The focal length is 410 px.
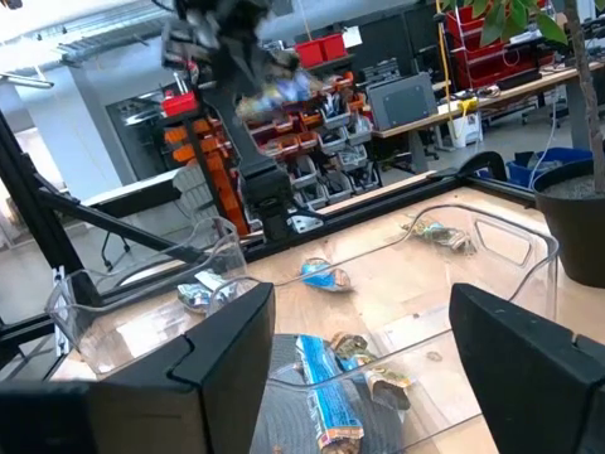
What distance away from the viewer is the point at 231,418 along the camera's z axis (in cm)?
7.1

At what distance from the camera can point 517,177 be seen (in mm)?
2706

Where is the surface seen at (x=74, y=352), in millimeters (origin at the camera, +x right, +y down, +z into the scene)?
(-345, 191, 632)

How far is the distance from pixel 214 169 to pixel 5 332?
2.100m

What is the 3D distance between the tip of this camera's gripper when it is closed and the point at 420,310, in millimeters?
347

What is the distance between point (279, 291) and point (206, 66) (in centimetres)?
32.6

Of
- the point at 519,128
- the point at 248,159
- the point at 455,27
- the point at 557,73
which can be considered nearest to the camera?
the point at 248,159

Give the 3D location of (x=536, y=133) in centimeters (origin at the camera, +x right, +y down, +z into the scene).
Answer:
(223.7, -89.8, 375.6)

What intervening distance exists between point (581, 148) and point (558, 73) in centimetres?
71.6

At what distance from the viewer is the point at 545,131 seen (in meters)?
3.706

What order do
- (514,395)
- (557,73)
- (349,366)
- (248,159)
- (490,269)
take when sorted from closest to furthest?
(514,395)
(349,366)
(490,269)
(248,159)
(557,73)

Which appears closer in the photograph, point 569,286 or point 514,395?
point 514,395

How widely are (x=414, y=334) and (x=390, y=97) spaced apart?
6.962 feet

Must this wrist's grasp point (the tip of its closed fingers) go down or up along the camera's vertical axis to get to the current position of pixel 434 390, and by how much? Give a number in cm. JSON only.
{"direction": "down", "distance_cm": 11.2}

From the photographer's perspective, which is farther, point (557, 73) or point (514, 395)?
point (557, 73)

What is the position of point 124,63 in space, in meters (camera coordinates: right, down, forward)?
(-2.114, -1.939, 4.931)

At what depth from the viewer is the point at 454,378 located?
0.322 meters

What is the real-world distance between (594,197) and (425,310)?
0.637ft

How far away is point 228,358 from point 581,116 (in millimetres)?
3397

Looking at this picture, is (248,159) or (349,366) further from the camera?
(248,159)

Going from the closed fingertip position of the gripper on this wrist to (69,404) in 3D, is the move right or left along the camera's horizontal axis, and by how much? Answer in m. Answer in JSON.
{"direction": "left", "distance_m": 0.036}

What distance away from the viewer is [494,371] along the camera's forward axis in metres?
0.082

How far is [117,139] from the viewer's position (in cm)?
505.2

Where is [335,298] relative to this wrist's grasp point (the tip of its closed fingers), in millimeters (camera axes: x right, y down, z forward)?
(27, 73, 413)

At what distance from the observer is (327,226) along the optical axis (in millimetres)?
763

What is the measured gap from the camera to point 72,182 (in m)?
5.013

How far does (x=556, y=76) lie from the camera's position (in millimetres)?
2316
